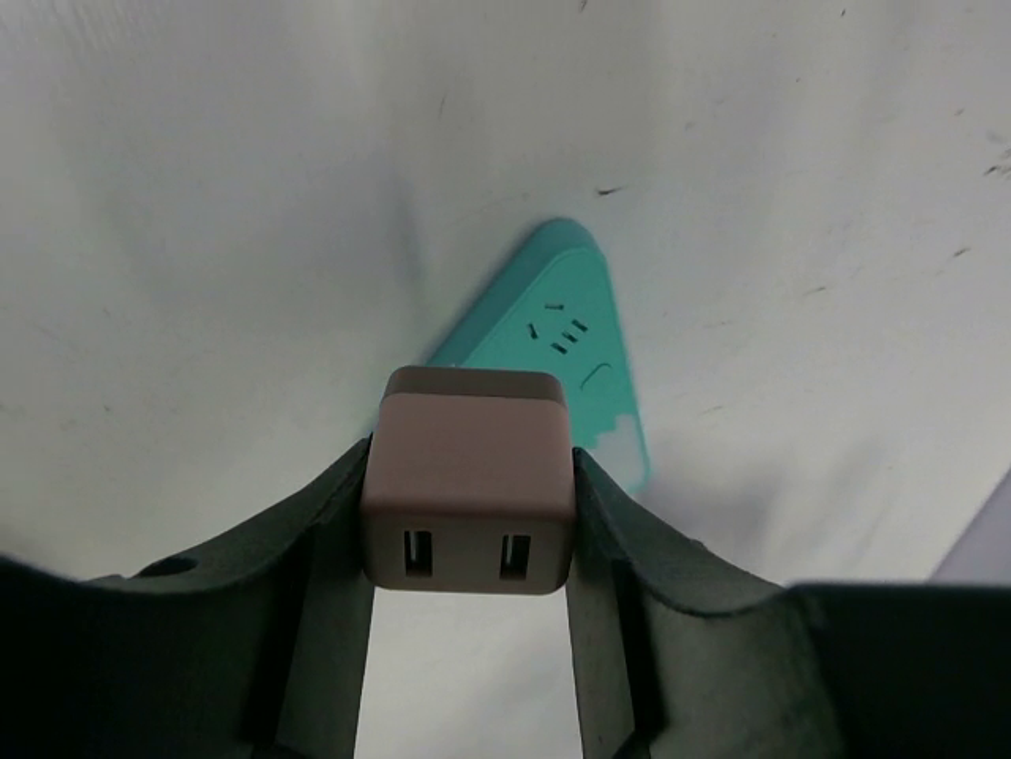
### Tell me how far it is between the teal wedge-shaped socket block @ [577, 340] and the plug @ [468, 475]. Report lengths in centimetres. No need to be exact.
Approximately 15 cm

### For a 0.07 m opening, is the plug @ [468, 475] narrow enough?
Yes

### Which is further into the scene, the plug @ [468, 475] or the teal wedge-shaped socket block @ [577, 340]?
The teal wedge-shaped socket block

